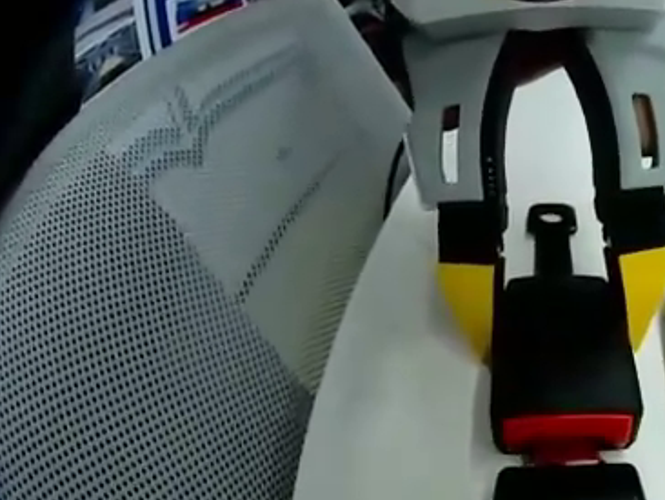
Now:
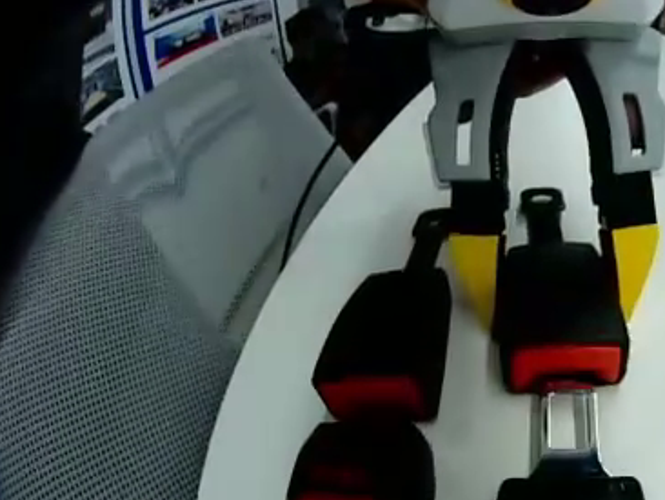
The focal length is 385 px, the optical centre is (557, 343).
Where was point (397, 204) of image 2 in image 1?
hidden
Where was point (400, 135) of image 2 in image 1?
hidden
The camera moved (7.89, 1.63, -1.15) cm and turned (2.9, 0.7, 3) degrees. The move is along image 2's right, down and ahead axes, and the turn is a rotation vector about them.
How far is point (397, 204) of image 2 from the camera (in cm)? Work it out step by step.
Same point in image 1: hidden, so can't triangulate
Depth by eye ≈ 26.8 cm
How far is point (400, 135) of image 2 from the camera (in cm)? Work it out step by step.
Same point in image 1: hidden, so can't triangulate
Depth by eye ≈ 36.6 cm
